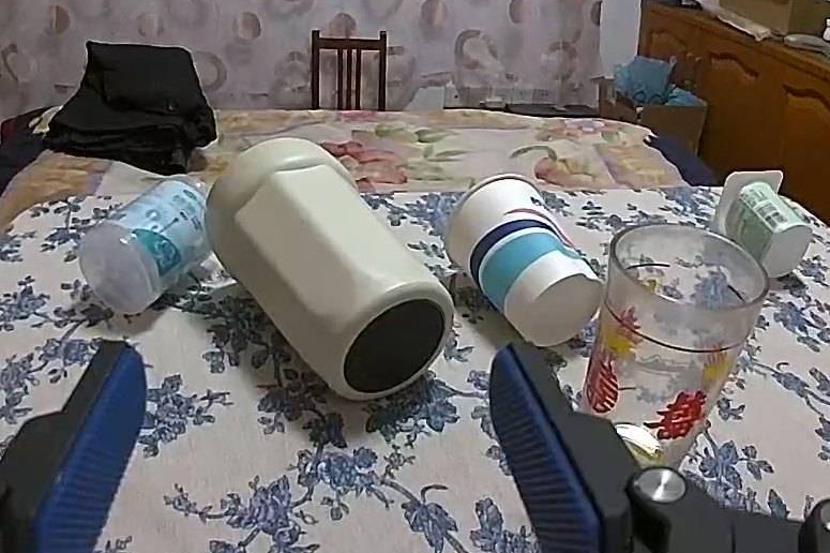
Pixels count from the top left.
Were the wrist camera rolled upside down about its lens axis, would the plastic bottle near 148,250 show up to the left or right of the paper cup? right
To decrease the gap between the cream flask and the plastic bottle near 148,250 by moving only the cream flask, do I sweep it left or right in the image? left
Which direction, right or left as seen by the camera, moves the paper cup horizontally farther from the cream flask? right
